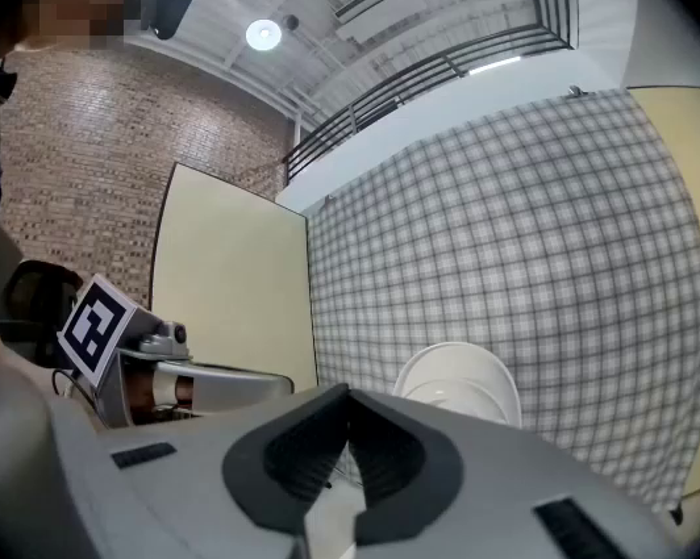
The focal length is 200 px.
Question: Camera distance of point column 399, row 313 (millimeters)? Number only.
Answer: 815

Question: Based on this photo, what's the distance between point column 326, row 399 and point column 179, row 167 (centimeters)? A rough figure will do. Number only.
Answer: 115

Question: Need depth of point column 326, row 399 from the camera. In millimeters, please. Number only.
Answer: 84

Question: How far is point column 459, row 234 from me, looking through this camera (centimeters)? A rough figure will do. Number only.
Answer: 67

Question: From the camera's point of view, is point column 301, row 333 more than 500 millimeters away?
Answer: yep

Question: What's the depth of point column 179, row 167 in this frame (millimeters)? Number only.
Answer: 692

